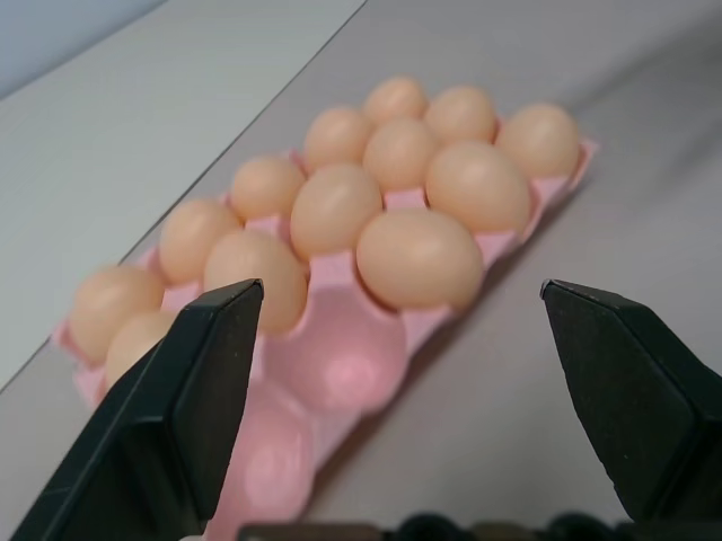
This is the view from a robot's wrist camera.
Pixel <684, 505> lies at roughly 0.062 m from the camera.
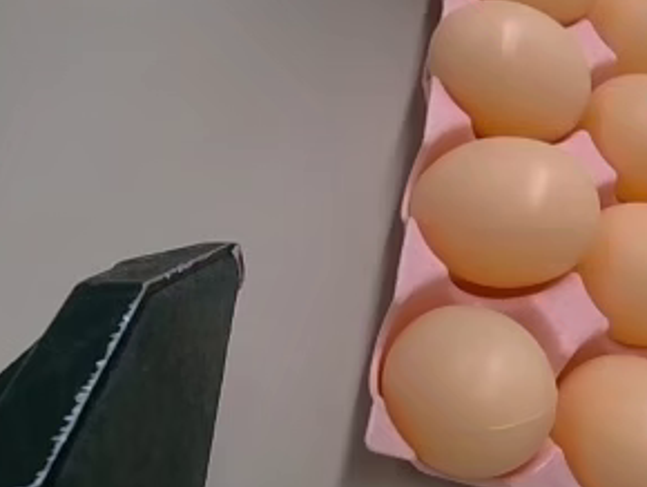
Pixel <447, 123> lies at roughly 0.234 m from the camera.
